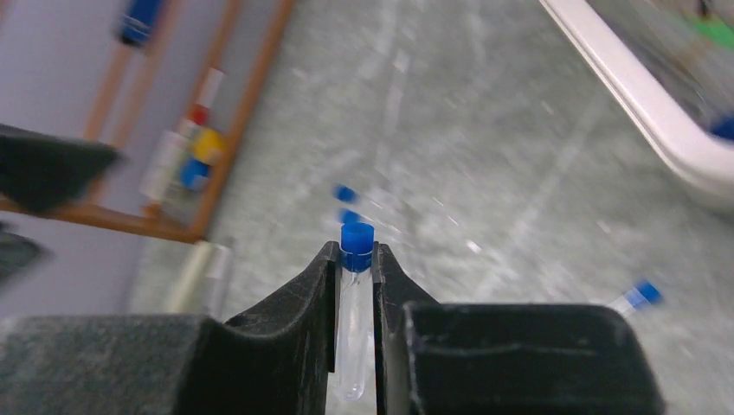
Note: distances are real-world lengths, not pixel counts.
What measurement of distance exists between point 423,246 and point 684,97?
22.3cm

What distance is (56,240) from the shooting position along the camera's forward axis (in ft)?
1.989

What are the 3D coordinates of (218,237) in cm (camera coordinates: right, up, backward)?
(-22.8, -4.6, -55.1)

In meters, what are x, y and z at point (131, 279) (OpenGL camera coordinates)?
(-0.448, -0.137, -0.688)

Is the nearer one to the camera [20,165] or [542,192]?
[20,165]

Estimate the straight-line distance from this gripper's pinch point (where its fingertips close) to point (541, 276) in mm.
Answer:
193

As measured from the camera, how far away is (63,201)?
0.219 meters

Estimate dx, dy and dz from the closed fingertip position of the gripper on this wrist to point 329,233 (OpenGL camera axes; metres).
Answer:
(-0.044, -0.013, -0.274)

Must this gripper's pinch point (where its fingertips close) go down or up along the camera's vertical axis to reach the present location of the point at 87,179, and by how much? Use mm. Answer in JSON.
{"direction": "up", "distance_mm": 34}

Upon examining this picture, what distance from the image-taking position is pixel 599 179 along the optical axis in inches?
10.93

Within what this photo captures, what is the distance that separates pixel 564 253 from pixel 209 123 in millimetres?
575

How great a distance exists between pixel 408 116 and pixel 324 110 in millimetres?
133

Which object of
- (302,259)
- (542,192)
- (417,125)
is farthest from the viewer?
(302,259)

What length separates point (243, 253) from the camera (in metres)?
0.506

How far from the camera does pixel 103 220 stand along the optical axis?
460 mm

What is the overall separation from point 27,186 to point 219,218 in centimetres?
35.4

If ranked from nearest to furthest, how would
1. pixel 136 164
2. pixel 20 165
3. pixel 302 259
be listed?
pixel 20 165 → pixel 302 259 → pixel 136 164

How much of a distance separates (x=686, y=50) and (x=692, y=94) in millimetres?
35

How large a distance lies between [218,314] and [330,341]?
18.08 inches

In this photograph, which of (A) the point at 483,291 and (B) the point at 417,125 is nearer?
(A) the point at 483,291

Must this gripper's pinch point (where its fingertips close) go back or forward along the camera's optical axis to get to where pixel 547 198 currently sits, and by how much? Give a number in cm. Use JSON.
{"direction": "forward", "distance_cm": 14.7}

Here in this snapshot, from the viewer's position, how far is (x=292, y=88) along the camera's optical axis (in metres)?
0.539

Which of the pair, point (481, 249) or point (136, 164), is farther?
point (136, 164)

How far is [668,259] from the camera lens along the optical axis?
0.792ft

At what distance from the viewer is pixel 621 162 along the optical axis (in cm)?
27.2

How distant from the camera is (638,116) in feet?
0.479

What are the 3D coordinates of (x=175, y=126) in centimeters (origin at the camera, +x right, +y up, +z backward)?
(-37.5, 14.9, -70.4)
